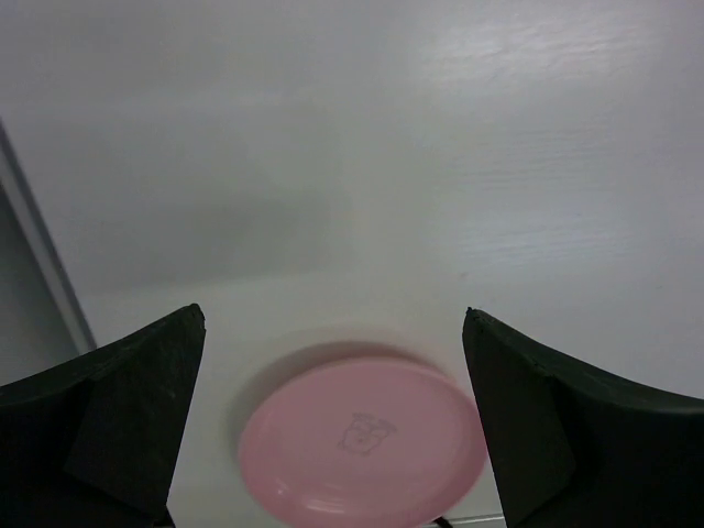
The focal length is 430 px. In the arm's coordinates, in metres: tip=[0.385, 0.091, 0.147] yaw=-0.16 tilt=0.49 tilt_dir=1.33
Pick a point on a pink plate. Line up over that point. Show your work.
Pink plate: pixel (365, 442)
Spot straight below the gripper: (336, 215)
Error right in the picture: about 0.019 m
Error up in the picture: about -0.198 m
Picture right, in the arm's axes = (cos(yaw), sin(yaw)) = (cos(-0.16), sin(-0.16)) = (0.987, -0.159)
Picture up, in the arm's axes = (-sin(yaw), cos(yaw)) = (0.159, 0.987)
Move = error right * picture right + error up * picture up = 0.019 * (0.987, -0.159) + (-0.198) * (0.159, 0.987) = (-0.013, -0.198) m
Target = tip + move = (0.385, 0.091) + (-0.013, -0.198) = (0.372, -0.107) m
Distance to move = sqrt((-0.013)^2 + (-0.198)^2) = 0.198 m
Lined up before moving (within 0.02 m)? 0.198 >= 0.02, so no
